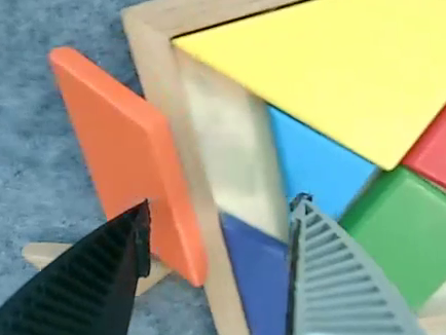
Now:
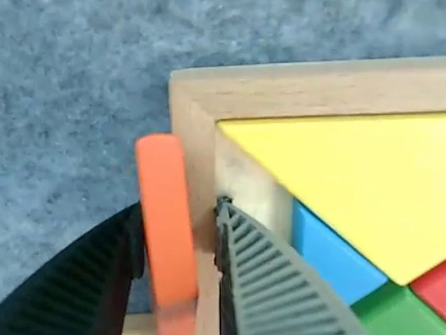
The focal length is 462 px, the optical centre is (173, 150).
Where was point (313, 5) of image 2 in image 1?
out of view
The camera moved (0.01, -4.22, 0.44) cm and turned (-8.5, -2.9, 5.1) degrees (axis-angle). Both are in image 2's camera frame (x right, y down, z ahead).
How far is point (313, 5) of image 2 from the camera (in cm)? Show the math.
Same point in image 1: out of view, so can't triangulate
Depth ~ 10.0 cm
